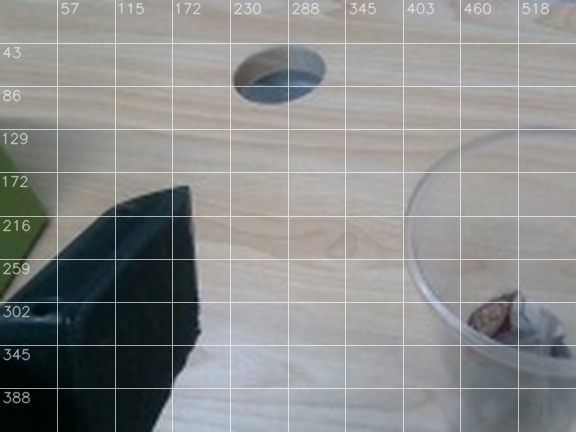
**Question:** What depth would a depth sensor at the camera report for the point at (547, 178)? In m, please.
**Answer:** 0.176

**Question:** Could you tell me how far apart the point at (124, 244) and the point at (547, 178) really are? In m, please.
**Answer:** 0.133

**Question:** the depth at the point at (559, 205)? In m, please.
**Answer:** 0.180

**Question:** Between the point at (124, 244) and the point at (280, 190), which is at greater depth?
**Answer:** point at (280, 190)

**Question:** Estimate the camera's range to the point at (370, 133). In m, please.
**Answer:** 0.312

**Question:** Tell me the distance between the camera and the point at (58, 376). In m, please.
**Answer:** 0.068

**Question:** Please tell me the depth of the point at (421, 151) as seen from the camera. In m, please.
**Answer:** 0.298

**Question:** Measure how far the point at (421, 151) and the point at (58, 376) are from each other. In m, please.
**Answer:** 0.250

